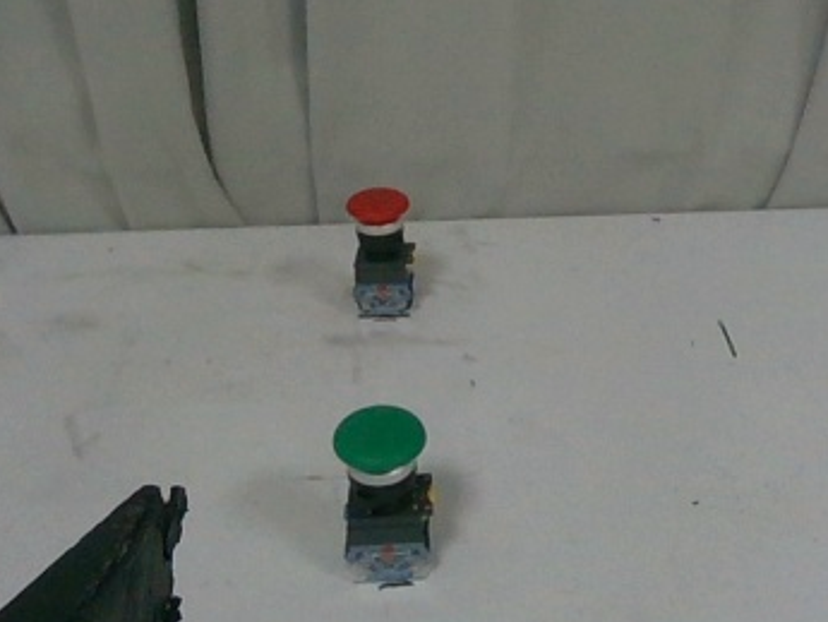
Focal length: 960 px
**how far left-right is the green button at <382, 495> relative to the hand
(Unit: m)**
0.037 m to the left

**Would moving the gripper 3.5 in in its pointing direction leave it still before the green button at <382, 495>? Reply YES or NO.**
YES

